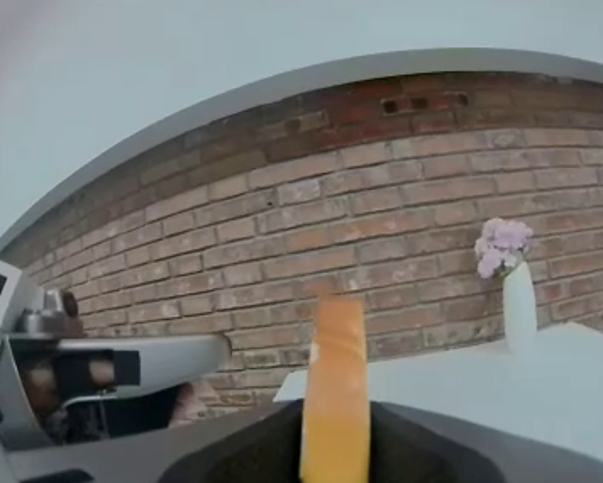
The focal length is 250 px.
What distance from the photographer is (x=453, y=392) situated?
0.36m

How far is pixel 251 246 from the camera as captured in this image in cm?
64.9

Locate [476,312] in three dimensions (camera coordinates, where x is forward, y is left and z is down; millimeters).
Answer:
(504, -415, 163)

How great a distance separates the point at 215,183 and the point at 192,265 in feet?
0.74

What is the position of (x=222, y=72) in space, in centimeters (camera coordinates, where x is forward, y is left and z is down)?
(52.8, 18.2, -37.4)

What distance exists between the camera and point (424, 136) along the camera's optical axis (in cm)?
55.1

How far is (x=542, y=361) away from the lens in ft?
1.10

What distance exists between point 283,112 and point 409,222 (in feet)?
1.36

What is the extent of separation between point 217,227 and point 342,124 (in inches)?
15.95

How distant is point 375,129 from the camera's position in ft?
1.90

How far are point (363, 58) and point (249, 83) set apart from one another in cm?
23.6

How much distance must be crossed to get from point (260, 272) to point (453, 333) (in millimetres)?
501

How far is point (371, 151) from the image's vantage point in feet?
1.91

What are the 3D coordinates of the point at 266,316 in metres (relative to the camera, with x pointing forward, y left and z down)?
(0.636, 0.091, 0.187)

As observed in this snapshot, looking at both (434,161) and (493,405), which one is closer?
(493,405)

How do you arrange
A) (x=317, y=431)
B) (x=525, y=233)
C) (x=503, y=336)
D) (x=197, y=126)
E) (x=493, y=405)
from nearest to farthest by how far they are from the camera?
(x=317, y=431) < (x=493, y=405) < (x=525, y=233) < (x=503, y=336) < (x=197, y=126)

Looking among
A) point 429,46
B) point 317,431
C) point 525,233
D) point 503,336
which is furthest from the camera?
point 503,336

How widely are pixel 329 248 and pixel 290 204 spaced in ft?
0.47

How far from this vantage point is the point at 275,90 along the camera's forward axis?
556mm

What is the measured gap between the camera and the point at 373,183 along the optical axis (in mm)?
578

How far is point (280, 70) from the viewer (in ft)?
1.63

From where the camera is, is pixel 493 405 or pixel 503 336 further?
pixel 503 336

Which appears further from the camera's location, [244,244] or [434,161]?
[244,244]
